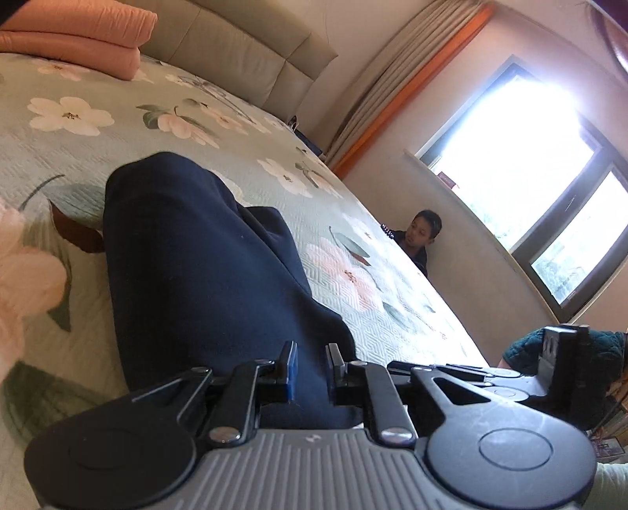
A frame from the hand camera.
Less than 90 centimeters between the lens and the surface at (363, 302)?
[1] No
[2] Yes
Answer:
[2]
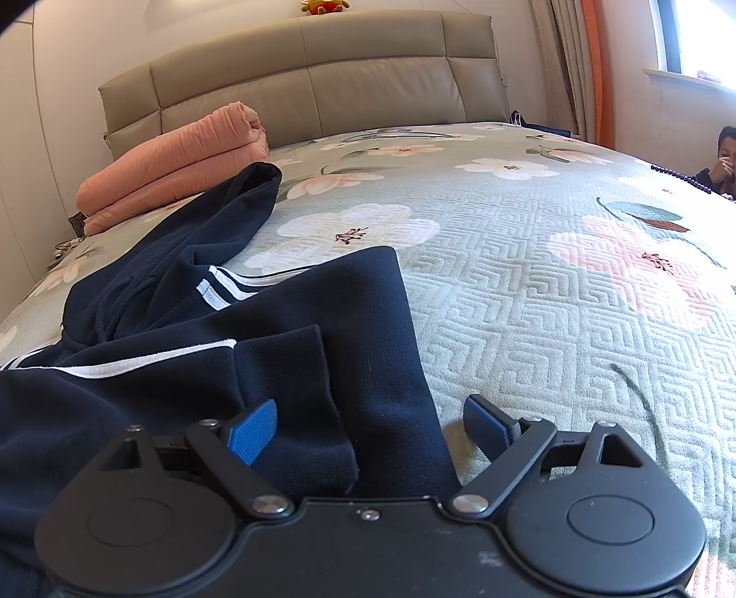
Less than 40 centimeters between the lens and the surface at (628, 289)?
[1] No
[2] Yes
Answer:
[2]
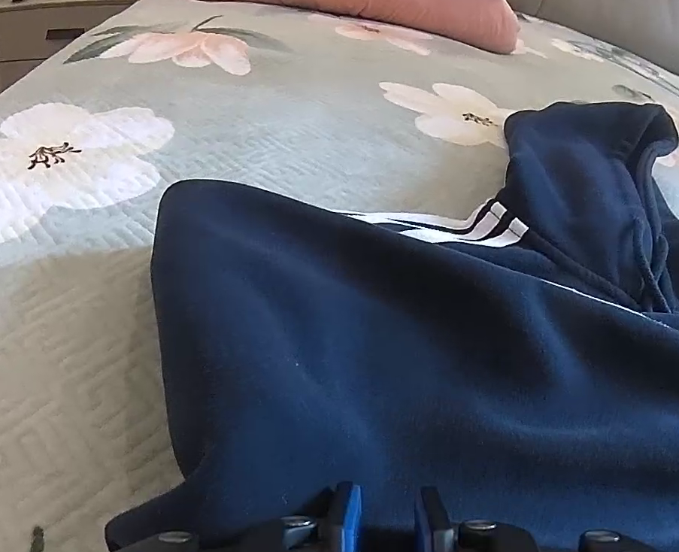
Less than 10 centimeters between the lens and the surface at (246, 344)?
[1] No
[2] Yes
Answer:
[1]
